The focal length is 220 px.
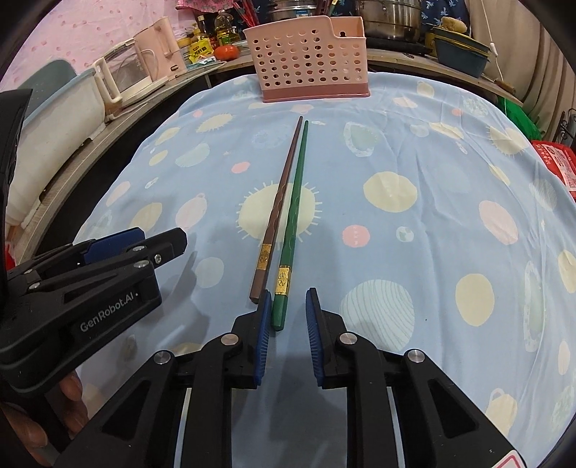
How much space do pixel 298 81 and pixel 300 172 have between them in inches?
8.88

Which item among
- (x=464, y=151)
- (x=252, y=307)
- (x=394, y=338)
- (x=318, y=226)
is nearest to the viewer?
(x=394, y=338)

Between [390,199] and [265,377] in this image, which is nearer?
[265,377]

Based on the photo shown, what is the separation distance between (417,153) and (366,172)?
0.226 feet

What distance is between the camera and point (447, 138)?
0.198 metres

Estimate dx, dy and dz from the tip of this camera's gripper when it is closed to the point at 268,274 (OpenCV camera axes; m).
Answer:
(-0.015, -0.015, 0.014)

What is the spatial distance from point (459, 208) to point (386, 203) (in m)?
0.067

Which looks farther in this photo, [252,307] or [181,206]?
[181,206]

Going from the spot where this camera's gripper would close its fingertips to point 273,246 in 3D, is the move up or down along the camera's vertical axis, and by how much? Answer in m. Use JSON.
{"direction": "up", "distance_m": 0.034}

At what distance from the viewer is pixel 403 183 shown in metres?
0.170

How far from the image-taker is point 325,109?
0.266 metres

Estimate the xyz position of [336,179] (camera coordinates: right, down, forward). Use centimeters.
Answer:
(4.0, -5.4, 18.5)

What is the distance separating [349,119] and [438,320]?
0.798 ft

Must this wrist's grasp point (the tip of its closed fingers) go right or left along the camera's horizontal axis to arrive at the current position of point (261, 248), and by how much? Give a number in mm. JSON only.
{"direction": "left", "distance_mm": 21}

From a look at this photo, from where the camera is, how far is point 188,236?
177mm

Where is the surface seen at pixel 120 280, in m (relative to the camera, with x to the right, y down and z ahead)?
(-0.059, 0.013, 0.061)

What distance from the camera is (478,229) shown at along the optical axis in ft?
0.428

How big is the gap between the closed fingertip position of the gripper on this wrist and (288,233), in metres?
0.051

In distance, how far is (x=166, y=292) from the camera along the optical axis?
14.8cm

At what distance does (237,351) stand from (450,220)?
168mm

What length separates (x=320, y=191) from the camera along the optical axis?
18.0 cm

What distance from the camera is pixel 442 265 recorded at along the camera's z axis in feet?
0.406

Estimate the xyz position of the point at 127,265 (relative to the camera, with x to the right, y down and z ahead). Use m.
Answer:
(-0.065, 0.009, 0.072)

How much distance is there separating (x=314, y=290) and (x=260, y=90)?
0.425 metres

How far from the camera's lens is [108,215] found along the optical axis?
22.2cm

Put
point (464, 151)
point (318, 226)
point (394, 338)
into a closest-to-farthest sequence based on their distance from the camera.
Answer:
1. point (394, 338)
2. point (318, 226)
3. point (464, 151)
